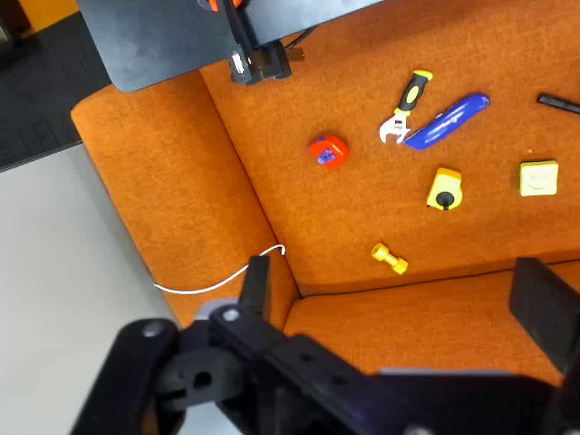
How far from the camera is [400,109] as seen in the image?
66.2cm

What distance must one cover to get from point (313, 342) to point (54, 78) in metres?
1.801

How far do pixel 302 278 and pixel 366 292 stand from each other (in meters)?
0.126

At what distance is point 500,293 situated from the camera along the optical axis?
2.273ft

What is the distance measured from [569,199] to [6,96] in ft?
6.048

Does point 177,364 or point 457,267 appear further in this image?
point 457,267

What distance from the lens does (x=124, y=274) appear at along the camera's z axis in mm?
851

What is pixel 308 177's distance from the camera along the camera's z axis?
0.773 metres

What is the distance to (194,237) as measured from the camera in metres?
0.795

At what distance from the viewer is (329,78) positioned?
0.690 meters

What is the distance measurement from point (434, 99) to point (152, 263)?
0.573 meters

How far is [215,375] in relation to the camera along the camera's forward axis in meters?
0.116

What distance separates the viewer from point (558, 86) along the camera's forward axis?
0.593 meters

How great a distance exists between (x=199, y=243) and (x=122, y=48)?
38.4 centimetres

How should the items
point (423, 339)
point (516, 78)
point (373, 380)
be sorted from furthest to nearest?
point (423, 339) → point (516, 78) → point (373, 380)

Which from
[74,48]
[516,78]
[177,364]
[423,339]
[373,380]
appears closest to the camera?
[373,380]

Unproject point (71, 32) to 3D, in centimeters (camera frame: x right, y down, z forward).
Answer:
(-72.7, -61.7, 152.5)

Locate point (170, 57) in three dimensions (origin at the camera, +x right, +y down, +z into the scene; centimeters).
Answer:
(-12.4, -16.8, 47.1)

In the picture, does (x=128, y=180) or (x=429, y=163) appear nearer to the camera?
(x=429, y=163)

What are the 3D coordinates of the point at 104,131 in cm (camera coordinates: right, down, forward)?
(-30.9, -14.4, 76.1)

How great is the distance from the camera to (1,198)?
681 millimetres

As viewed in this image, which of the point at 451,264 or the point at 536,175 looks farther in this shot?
the point at 451,264

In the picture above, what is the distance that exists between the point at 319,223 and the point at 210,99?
11.44 inches
